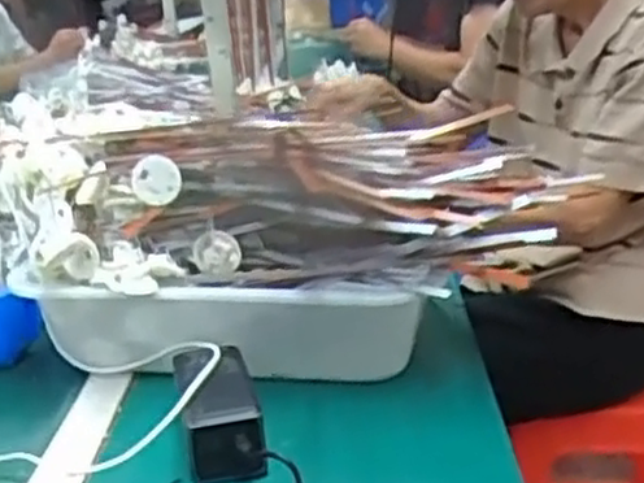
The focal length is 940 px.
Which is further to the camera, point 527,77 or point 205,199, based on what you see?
point 527,77

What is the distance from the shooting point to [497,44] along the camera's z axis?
1.35 meters

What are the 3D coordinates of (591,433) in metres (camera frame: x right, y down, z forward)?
(0.352, 0.251, 1.225)

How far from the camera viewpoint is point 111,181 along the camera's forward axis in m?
0.77

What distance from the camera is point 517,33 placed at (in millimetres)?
1329

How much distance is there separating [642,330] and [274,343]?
62.4cm

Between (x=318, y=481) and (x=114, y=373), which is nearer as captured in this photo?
(x=318, y=481)

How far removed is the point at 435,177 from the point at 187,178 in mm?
199

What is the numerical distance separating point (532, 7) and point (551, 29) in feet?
0.31

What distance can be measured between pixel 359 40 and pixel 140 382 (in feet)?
5.83

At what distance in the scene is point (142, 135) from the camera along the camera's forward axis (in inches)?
31.66

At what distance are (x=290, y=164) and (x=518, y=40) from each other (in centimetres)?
70.0

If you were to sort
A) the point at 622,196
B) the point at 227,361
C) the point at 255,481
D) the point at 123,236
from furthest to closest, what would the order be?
the point at 622,196, the point at 123,236, the point at 227,361, the point at 255,481

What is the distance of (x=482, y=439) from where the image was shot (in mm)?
724

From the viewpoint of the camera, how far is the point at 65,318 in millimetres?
798

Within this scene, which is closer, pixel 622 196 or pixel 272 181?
pixel 272 181

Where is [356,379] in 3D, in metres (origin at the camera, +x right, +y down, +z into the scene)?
(0.028, 0.114, 0.766)

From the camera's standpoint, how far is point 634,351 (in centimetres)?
119.9

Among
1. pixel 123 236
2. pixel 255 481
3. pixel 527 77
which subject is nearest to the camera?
pixel 255 481

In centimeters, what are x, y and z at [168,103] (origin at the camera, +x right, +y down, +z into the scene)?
(-33.0, -29.6, 202.2)

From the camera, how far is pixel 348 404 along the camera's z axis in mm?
750

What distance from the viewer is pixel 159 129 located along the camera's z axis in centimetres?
81.2

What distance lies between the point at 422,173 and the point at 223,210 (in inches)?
6.46
